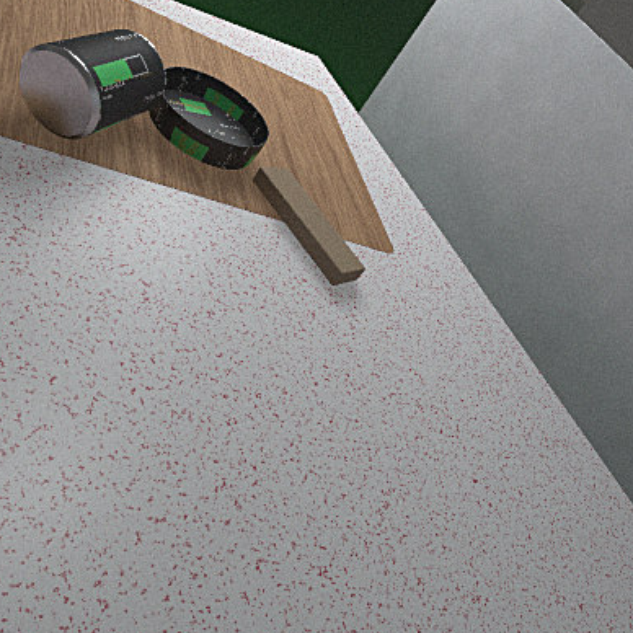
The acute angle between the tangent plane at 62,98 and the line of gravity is 0 degrees.
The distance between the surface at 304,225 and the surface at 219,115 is 0.186 meters.
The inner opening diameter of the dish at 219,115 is 0.123 meters.
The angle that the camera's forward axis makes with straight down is 53 degrees.
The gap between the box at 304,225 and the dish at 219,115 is 0.016 meters.
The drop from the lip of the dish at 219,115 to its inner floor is 0.028 meters.
